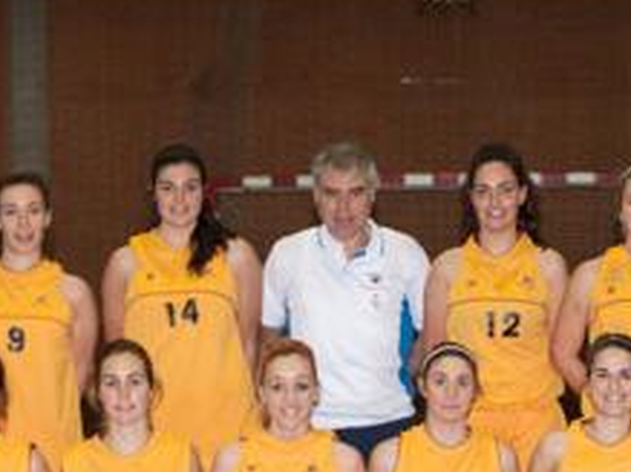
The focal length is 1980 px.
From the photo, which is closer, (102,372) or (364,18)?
(102,372)

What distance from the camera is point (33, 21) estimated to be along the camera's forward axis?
15.5m

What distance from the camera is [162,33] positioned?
50.8 ft

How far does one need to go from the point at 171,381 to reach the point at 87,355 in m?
0.32

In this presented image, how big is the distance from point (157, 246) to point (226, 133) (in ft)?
31.3

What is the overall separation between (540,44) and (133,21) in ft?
10.3

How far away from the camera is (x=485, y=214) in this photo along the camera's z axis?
575cm

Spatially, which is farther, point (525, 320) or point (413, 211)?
point (413, 211)

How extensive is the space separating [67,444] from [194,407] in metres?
0.39

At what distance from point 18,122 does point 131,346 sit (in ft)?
34.7

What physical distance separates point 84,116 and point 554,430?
10.3 m

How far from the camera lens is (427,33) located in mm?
15386

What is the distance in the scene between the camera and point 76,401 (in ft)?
19.2

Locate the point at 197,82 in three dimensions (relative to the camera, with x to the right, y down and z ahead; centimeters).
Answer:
(-91, -119, 1546)

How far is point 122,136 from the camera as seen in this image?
15513 mm

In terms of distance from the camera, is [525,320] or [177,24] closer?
[525,320]

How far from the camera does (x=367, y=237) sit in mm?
5855

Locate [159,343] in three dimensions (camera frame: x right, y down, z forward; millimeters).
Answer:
(-457, 318, 5846)

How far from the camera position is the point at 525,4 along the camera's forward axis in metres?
15.3

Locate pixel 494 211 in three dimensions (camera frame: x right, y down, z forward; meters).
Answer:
(0.52, -0.07, 5.73)

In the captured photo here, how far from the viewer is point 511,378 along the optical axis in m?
5.79
